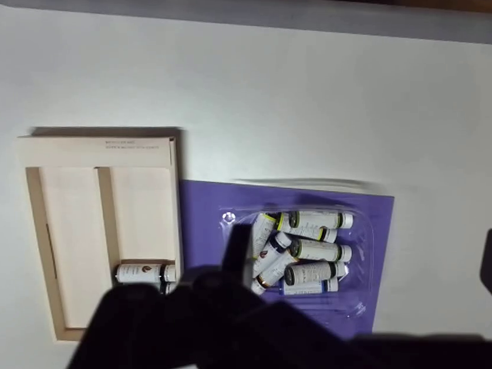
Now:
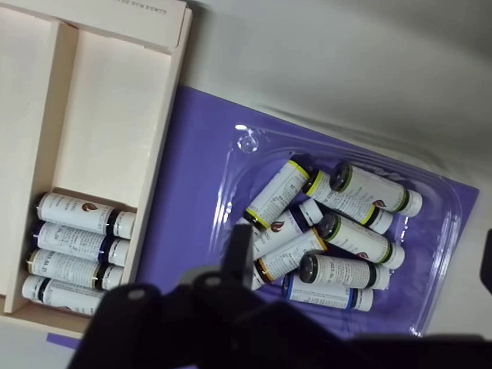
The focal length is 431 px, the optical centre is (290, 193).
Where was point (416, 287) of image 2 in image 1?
[367, 267]
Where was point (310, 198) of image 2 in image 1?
[280, 231]
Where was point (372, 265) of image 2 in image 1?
[331, 263]
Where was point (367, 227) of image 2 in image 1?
[322, 241]
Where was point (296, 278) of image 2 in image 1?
[284, 282]
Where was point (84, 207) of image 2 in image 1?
[143, 269]
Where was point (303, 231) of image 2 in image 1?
[281, 253]
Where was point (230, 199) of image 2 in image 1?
hidden
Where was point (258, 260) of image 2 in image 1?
[258, 277]
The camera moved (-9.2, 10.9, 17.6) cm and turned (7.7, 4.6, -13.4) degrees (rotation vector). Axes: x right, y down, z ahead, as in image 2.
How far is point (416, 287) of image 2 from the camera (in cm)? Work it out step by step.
Match in image 1: (367, 267)
Lens distortion: small
Corrected for the turn = (367, 267) rotated by (-7.7, -4.6, 13.4) degrees = (308, 339)
Disparity in x = 308 - 416 = -108 px
Pixels from centre = 308 - 290 = 18 px
Depth = (focal length × move right - pixels from centre × move ahead) / disparity = (431 × (-9.2) - 18 × 17.6) / (-108) = (-3965.2 - 316.8) / (-108) = -4282 / (-108) = 39.6 cm
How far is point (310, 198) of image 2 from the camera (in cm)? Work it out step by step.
Match in image 1: (280, 231)
Lens distortion: small
Corrected for the turn = (280, 231) rotated by (-7.7, -4.6, 13.4) degrees = (229, 283)
Disparity in y = 283 - 198 = 85 px
Pixels from centre = 283 - 193 = 90 px
Depth = (focal length × move down - pixels from centre × move ahead) / disparity = (431 × 10.9 - 90 × 17.6) / 85 = (4697.9 - 1584) / 85 = 3113.9 / 85 = 36.6 cm
